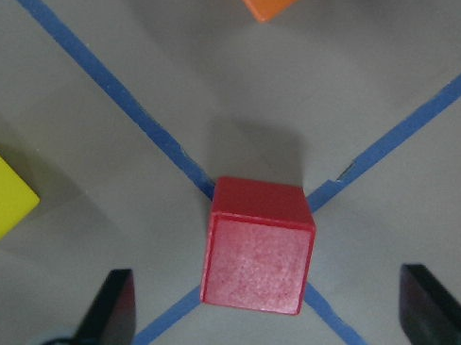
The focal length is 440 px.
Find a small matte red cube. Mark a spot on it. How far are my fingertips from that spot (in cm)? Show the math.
Where the fingertips would meet: at (263, 276), depth ~ 16.0 cm
Small matte red cube: at (262, 227), depth ~ 20.2 cm
Ahead = object depth - fingertip depth = 20.2 - 16.0 = 4.2 cm
Right of the fingertips ~ 0.2 cm
Down from the fingertips ~ -0.7 cm
Distance = sqrt(ahead**2 + right**2 + down**2) = sqrt(4.2**2 + 0.2**2 + (-0.7)**2) = 4.3 cm
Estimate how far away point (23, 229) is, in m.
0.261
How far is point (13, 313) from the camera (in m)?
0.275
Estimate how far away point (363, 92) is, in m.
0.235
